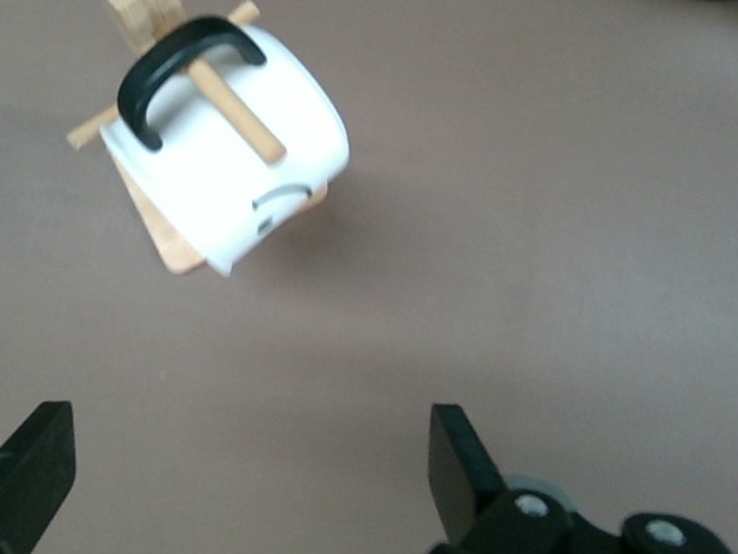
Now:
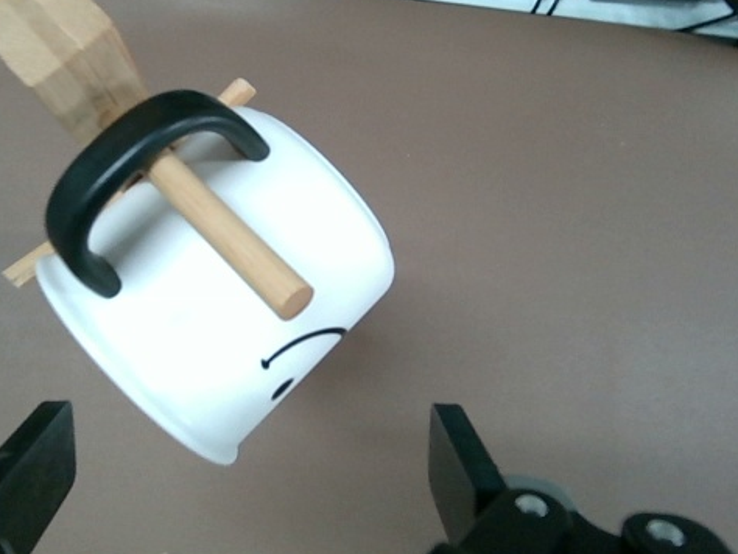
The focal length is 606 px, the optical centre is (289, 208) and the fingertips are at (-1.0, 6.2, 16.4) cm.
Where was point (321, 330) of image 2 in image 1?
[293, 185]
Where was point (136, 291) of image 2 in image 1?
[173, 148]
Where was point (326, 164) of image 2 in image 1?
[307, 74]
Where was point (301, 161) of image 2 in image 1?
[288, 69]
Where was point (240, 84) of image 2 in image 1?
[248, 5]
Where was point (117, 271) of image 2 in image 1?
[160, 135]
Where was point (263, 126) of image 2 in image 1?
[263, 42]
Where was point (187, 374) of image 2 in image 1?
[202, 205]
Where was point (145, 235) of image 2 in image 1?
[179, 111]
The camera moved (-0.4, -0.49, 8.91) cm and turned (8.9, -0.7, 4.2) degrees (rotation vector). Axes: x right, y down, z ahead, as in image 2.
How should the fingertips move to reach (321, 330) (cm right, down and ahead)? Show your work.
Match in image 1: (293, 185)
Lens distortion: small
Without the rotation = (293, 185) rotated by (-8.9, 0.7, -4.2) degrees = (302, 279)
Shift in y = 279 − 330 = -51 px
Pixels from centre = 279 − 208 = 71 px
Depth = (focal length × move down − pixels from centre × move ahead) / shift = (606 × (-0.49) − 71 × 8.91) / (-51) = (-296.94 − 632.61) / (-51) = -929.55 / (-51) = 18.2 cm
Right of the camera = (x − centre x) × depth / focal length = (321 − 289) × 18.2 / 606 = 1.0 cm
Down from the camera = (y − centre y) × depth / focal length = (330 − 208) × 18.2 / 606 = 3.7 cm
Offset = (right, down, depth) − fingertips = (1.0, 3.7, 18.2) − (-1.0, 6.2, 16.4) = (2.0, -2.5, 1.8) cm
Is that point where the fingertips would close? no
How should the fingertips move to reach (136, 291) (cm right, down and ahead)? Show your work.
Match in image 1: (173, 148)
Lens distortion: small
Without the rotation = (173, 148) rotated by (-8.9, 0.7, -4.2) degrees = (180, 251)
Shift in x = 180 − 136 = 44 px
Pixels from centre = 180 − 289 = -109 px
Depth = (focal length × move right − pixels from centre × move ahead) / shift = (606 × (-0.4) − (-109) × 8.91) / 44 = (-242.4 − (-971.19)) / 44 = 728.79 / 44 = 16.6 cm
Right of the camera = (x − centre x) × depth / focal length = (136 − 289) × 16.6 / 606 = -4.2 cm
Down from the camera = (y − centre y) × depth / focal length = (291 − 208) × 16.6 / 606 = 2.3 cm
Offset = (right, down, depth) − fingertips = (-4.2, 2.3, 16.6) − (-1.0, 6.2, 16.4) = (-3.2, -3.9, 0.2) cm
Is that point where the fingertips would close? no
